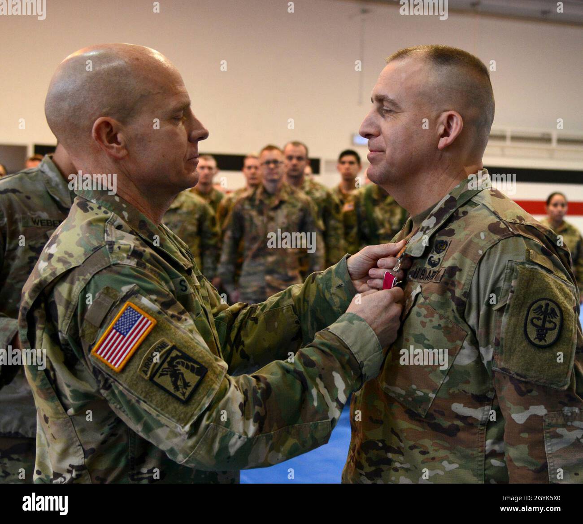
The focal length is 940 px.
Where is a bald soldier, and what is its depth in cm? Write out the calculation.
Pixel: (169, 313)
Edges: (64, 61), (246, 464)
Size in the image = √((246 − 64)² + (464 − 61)²) = 442 px
Actual size ≈ 67.0 cm
Depth = focal length × actual size / size in the image = 940 × 67.0 / 442 = 142.5 cm
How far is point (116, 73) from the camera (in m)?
1.49
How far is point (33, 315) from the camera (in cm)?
141.6
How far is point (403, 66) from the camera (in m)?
1.58
